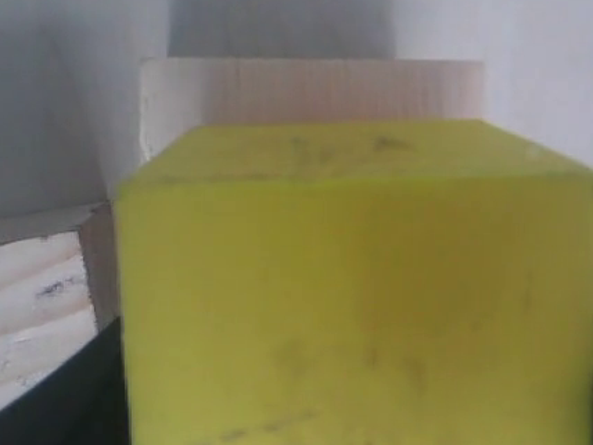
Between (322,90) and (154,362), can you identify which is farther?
(322,90)

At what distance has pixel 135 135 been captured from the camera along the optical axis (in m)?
0.227

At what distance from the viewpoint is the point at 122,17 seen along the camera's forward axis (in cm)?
21.9

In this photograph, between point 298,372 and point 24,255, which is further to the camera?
point 24,255

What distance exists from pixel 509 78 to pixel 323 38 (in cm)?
6.8

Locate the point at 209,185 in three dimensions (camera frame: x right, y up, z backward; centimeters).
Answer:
(-1.0, 0.4, -7.7)

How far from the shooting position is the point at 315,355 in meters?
0.080

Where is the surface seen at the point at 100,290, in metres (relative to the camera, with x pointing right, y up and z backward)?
(-0.053, -0.018, -0.195)

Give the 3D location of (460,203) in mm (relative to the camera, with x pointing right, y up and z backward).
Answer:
(19, 2, -78)

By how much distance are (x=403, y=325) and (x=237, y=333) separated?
1.9cm

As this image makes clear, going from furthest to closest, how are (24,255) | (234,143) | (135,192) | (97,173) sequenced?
(97,173)
(24,255)
(234,143)
(135,192)

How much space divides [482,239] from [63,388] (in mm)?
53

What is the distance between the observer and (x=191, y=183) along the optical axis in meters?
0.077

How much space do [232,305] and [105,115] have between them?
0.161m

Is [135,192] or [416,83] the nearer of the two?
[135,192]

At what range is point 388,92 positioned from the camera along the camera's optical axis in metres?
0.153

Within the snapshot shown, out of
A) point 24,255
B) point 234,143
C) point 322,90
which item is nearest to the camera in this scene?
point 234,143

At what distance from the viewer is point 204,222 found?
0.254 ft

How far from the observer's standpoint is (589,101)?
0.240m

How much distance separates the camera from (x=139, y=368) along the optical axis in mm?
82

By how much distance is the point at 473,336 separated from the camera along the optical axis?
8.1 cm
